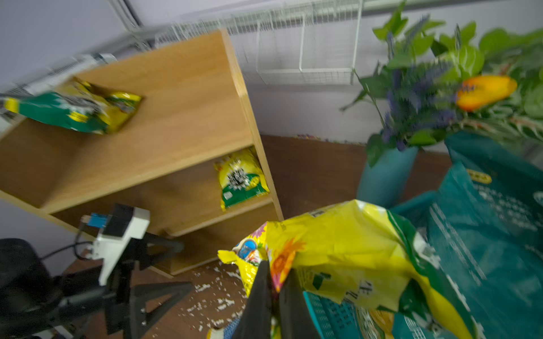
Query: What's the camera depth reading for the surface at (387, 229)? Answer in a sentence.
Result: From where the picture was taken, the surface at (387, 229) is about 0.098 metres away.
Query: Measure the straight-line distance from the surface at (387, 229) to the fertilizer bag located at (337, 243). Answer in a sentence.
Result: Between the surface at (387, 229) and the fertilizer bag located at (337, 243), the distance is 0.029 metres.
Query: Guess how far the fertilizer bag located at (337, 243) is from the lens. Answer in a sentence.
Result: The z-distance from the camera to the fertilizer bag located at (337, 243) is 0.093 metres.
